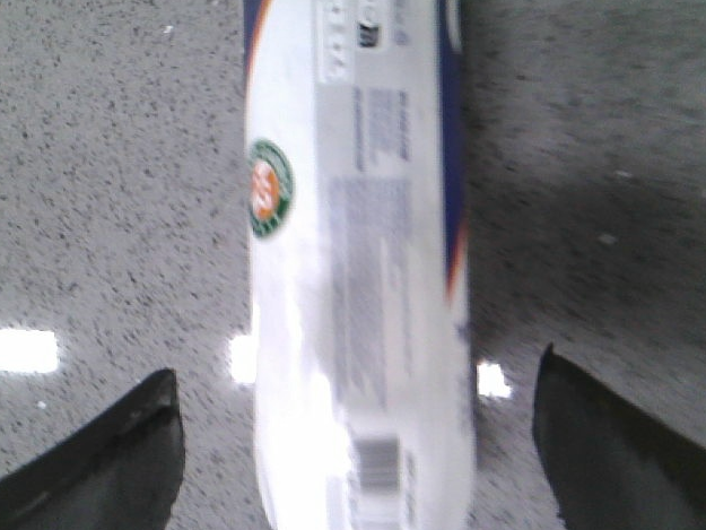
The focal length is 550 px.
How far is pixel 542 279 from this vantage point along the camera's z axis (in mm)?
213

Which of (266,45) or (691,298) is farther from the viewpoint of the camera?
(691,298)

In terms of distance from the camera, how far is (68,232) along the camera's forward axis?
0.870ft

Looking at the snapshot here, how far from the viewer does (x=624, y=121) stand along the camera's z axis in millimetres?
204

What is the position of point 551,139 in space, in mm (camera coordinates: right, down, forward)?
(75, -47, 210)

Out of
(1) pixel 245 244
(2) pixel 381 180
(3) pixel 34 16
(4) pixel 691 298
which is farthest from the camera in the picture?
(3) pixel 34 16

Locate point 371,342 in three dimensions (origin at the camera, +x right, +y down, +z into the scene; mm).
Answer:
(5, 22, 161)

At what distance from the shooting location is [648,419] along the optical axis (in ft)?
0.283

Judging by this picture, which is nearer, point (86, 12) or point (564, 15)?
point (564, 15)

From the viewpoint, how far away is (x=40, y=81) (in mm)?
266

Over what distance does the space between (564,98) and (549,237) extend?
0.052 m

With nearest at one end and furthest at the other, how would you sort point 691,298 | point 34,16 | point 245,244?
point 691,298
point 245,244
point 34,16

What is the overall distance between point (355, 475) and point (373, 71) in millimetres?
116

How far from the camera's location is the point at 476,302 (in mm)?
219

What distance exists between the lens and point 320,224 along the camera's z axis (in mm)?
160

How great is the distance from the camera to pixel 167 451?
105mm

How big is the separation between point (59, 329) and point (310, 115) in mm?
185

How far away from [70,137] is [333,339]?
0.183 m

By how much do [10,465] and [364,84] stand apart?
26.1cm

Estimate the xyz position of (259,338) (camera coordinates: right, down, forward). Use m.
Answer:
(-0.030, 0.023, 0.177)

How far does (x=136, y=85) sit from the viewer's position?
9.96 inches

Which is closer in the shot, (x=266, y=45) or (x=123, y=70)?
(x=266, y=45)

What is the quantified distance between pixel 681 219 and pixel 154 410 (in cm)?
18.8
